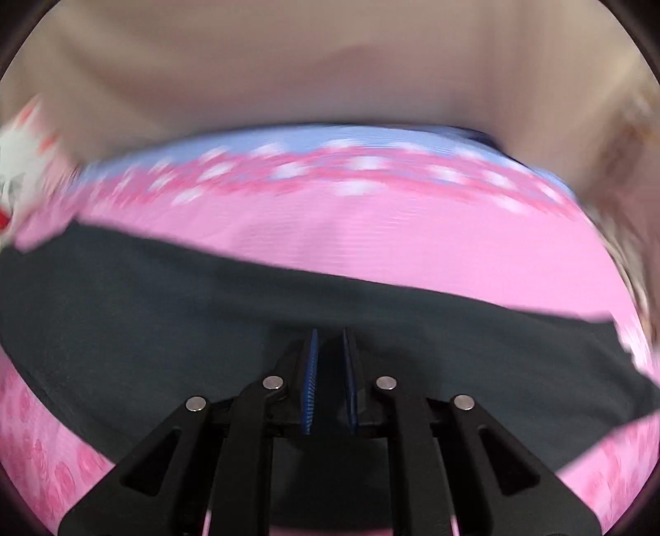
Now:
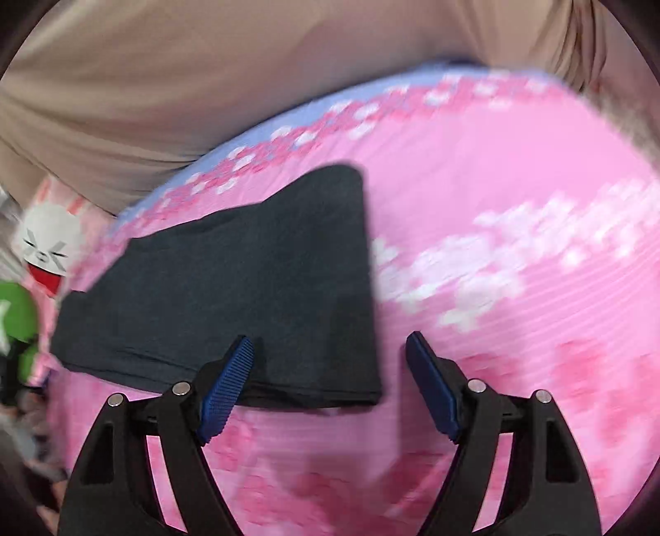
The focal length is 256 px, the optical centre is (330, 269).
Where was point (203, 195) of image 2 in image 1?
[161, 195]
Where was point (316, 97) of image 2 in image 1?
[319, 123]
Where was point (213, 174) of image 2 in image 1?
[181, 171]
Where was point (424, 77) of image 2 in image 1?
[441, 144]
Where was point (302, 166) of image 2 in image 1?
[275, 208]
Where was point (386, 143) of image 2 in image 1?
[378, 218]
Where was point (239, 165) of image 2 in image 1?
[210, 173]
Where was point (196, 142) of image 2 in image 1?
[180, 125]
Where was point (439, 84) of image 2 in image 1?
[455, 159]
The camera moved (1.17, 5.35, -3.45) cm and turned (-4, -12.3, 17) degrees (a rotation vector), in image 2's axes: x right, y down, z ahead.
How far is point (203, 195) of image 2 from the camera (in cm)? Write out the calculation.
Same point in image 1: (161, 195)
Lens distortion: too large to triangulate
Estimated depth ≈ 34.1 cm
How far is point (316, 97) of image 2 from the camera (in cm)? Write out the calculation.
Same point in image 1: (319, 123)
Lens distortion: too large to triangulate
Estimated depth ≈ 38.3 cm
